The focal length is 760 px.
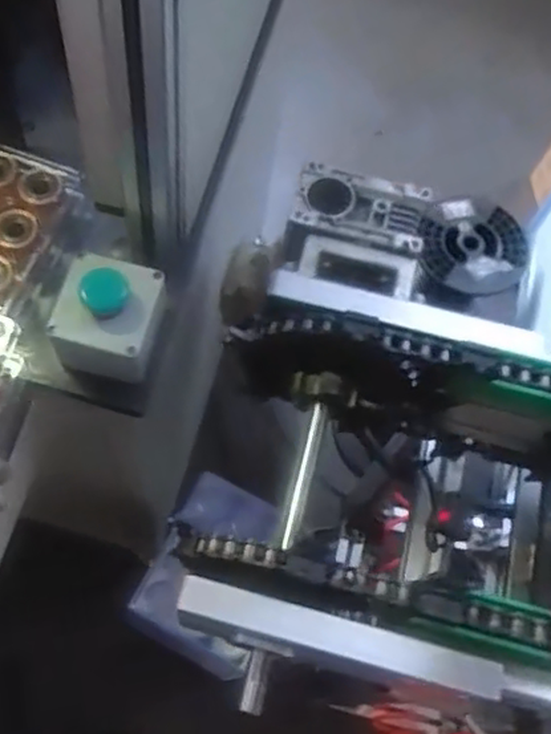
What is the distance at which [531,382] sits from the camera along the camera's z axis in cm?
62.1

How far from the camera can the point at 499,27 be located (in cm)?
219.9

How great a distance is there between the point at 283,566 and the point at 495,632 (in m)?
0.152

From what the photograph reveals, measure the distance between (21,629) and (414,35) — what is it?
1.852 m

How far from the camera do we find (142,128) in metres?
0.574

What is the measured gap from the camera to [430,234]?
147.2 cm

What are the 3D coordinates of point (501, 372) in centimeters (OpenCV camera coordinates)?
(17.7, 0.5, 61.8)

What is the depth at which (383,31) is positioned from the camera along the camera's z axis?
2.140 metres

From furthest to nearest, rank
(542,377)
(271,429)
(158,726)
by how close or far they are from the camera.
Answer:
1. (271,429)
2. (158,726)
3. (542,377)

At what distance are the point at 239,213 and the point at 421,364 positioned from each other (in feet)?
1.983

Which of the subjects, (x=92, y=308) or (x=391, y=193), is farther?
(x=391, y=193)

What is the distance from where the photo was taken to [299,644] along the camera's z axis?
0.541 m

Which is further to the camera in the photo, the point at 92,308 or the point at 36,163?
the point at 36,163

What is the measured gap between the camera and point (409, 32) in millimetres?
2160

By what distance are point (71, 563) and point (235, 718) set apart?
342mm

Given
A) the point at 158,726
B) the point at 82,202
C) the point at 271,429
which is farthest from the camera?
the point at 271,429

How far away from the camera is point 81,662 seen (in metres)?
1.132

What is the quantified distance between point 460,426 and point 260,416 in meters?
0.731

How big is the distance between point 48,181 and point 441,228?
3.199 ft

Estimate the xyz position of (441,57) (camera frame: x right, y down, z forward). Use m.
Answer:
(0.454, -0.857, 2.166)

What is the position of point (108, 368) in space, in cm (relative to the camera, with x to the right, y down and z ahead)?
(-14.2, 0.1, 62.8)

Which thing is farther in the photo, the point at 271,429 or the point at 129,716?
the point at 271,429

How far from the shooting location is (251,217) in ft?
3.934
